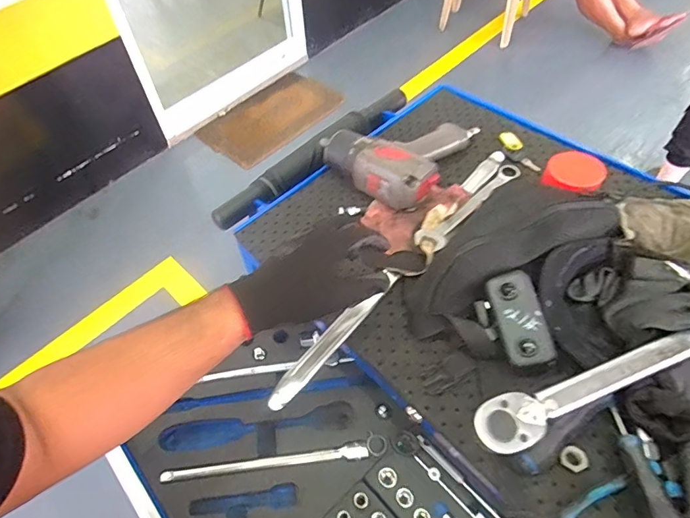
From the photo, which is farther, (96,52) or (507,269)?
(96,52)

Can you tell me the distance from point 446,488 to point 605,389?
0.643 ft

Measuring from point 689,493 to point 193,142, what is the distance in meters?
2.23

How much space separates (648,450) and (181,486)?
0.48m

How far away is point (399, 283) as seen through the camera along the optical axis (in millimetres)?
565

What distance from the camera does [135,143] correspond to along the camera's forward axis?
80.01 inches

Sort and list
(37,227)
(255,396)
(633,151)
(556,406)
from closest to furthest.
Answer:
(556,406), (255,396), (37,227), (633,151)

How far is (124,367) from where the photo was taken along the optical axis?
14.24 inches

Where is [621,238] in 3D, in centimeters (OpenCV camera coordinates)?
(31.1, -2.3, 55.0)

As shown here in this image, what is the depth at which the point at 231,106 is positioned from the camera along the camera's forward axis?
2446 millimetres

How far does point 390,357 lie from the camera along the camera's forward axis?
51.6 cm

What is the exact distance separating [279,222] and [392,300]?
0.20 metres

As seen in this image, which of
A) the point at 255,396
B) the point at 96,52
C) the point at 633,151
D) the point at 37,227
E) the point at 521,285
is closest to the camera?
the point at 521,285

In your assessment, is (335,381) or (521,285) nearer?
(521,285)

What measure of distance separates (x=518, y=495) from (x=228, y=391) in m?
0.35

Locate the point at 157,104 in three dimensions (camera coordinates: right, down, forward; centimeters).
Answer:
(-91.6, -75.4, 209.8)

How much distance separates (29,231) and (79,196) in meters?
0.27

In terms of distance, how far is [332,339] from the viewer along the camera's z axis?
1.705 ft

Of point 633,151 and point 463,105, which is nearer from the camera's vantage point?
point 463,105

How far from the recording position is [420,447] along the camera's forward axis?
1.736 feet

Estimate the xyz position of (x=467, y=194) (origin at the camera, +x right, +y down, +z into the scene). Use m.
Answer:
(0.167, -0.091, 0.649)

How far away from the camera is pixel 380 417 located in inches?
21.81

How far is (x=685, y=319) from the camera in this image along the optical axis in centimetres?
47.1
